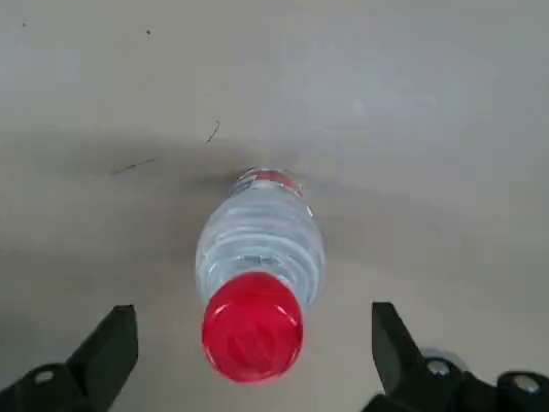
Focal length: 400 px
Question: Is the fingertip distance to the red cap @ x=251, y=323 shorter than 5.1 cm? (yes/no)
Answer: Yes.

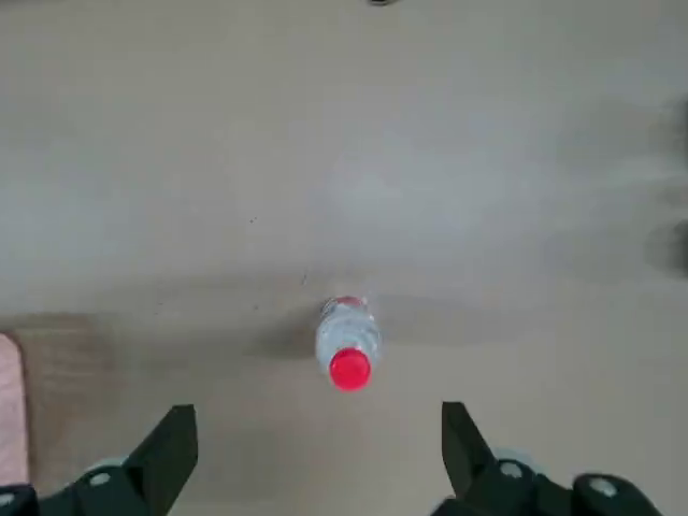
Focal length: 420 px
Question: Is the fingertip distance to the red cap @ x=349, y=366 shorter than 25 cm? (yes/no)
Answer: Yes.

